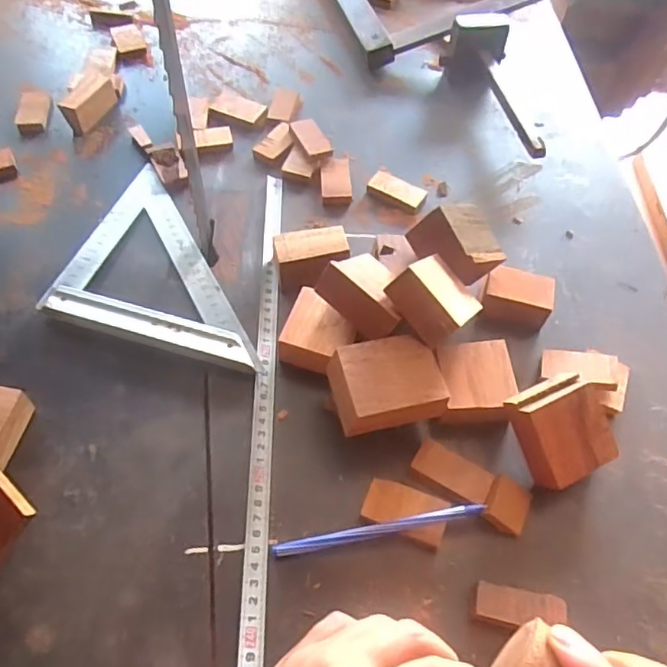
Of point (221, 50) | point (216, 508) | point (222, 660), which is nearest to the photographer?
point (222, 660)

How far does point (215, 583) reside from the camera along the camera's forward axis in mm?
357

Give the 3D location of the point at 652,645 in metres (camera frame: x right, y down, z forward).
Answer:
(0.194, 0.190, 0.346)

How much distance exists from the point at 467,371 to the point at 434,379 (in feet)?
0.159

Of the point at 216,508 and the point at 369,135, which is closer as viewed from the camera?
the point at 216,508

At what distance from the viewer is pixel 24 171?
551 millimetres

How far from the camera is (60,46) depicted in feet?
2.203

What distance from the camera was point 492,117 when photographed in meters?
0.645

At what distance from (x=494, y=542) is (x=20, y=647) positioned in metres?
0.298

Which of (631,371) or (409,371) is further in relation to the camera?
(631,371)

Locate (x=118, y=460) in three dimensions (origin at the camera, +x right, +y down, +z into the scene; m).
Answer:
(-0.151, 0.089, 0.398)

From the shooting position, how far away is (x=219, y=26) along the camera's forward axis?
71.0 centimetres

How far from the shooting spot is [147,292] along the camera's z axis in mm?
476

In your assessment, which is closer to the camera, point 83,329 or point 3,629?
point 3,629

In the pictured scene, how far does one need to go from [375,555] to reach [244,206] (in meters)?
0.332

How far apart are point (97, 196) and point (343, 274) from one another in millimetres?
278

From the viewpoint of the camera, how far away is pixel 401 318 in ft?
1.296

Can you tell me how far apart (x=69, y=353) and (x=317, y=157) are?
295 millimetres

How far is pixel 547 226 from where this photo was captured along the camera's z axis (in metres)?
0.545

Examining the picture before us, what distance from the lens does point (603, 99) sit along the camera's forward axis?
1322mm

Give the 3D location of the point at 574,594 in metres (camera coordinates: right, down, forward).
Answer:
(0.152, 0.165, 0.358)

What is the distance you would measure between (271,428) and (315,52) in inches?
19.58

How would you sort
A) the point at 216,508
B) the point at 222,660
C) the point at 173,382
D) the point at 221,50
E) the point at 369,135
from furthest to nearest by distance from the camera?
the point at 221,50, the point at 369,135, the point at 173,382, the point at 216,508, the point at 222,660
